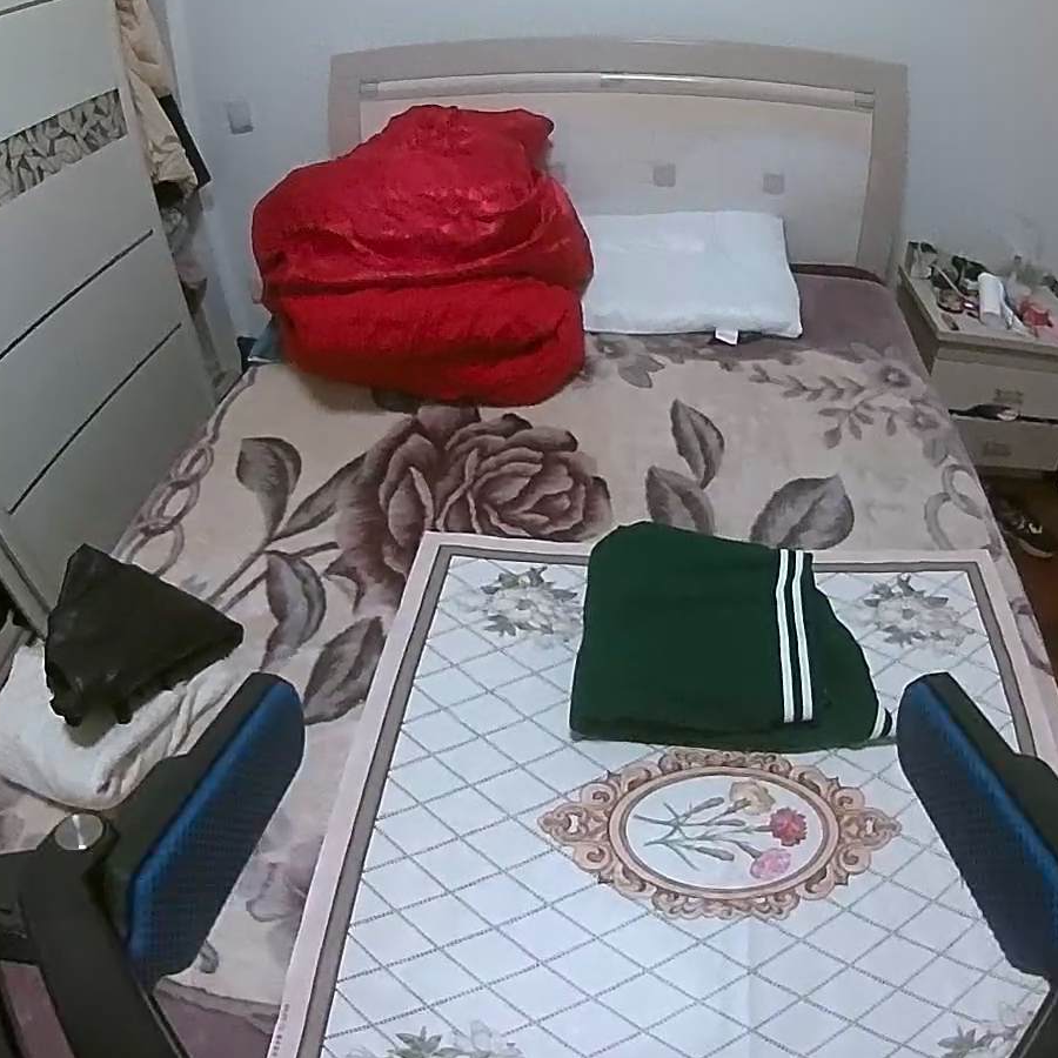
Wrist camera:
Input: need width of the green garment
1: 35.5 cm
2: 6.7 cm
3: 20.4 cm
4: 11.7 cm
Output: 1
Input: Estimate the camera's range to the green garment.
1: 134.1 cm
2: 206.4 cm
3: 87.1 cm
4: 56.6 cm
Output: 3
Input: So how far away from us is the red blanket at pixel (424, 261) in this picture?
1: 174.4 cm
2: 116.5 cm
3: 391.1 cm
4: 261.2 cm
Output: 2
